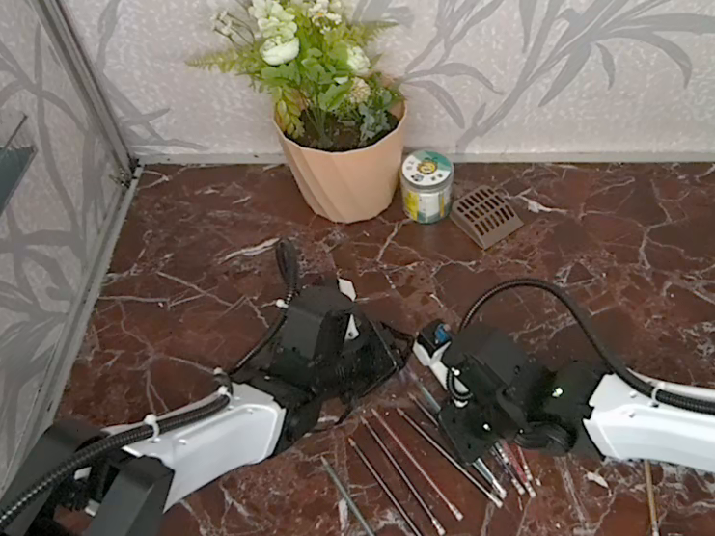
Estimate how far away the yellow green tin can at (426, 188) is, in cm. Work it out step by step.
Actual size ≈ 11.5 cm
Edges: (426, 151), (426, 224)
Apparent size = 224 − 151 = 73 px
Focal length ≈ 710 px
Depth = focal length × actual size ÷ apparent size = 710 × 11.5 ÷ 73 = 111.8 cm
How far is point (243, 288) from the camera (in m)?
1.068
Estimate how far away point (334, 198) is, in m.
1.079
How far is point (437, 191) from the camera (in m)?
1.102
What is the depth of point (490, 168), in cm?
122.7
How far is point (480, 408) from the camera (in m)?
0.736
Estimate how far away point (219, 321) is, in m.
1.037
